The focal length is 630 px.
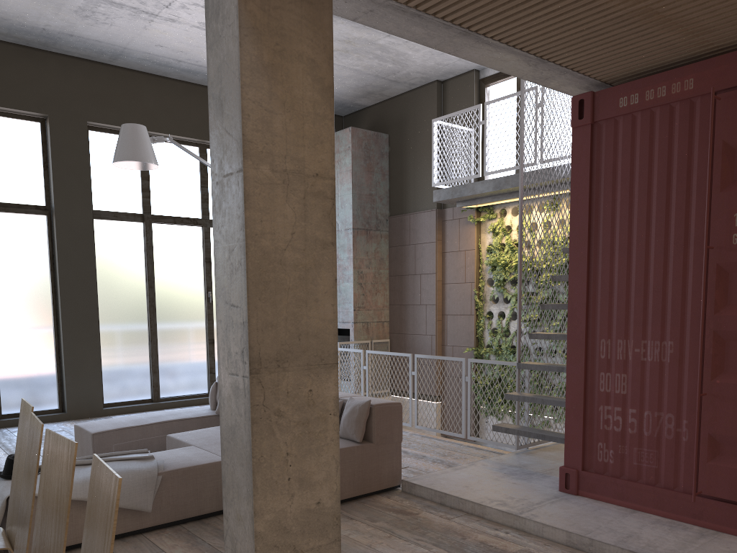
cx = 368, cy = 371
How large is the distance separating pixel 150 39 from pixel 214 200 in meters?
6.59

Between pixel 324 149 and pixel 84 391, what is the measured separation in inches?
292

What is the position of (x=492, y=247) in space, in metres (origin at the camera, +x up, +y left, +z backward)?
(1.88, -1.88, -9.54)

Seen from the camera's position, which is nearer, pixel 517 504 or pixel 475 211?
pixel 517 504

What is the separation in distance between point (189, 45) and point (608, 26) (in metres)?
6.56

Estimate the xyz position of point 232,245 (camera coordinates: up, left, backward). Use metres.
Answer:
(0.60, 0.66, -3.03)

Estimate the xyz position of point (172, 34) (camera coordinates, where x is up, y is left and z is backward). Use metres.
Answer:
(4.36, 2.53, -8.15)

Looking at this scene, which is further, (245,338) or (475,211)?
(475,211)

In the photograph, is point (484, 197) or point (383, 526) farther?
point (484, 197)

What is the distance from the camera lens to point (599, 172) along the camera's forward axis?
4730 millimetres

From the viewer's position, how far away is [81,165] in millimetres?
9005

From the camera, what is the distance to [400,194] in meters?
10.7

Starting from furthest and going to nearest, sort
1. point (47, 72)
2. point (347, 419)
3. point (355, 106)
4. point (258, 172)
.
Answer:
point (355, 106), point (47, 72), point (347, 419), point (258, 172)

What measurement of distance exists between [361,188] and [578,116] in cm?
617

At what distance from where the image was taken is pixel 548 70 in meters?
4.42

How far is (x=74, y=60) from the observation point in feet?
29.0

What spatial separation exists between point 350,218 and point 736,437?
7.62 metres

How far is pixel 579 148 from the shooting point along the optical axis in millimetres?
4814

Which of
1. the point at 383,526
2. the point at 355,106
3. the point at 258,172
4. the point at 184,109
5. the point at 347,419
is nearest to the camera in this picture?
the point at 258,172

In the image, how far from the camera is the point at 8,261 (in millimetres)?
8705

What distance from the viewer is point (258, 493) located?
3.08 meters

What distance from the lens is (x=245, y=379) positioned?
9.96 ft

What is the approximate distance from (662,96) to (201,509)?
14.6 ft
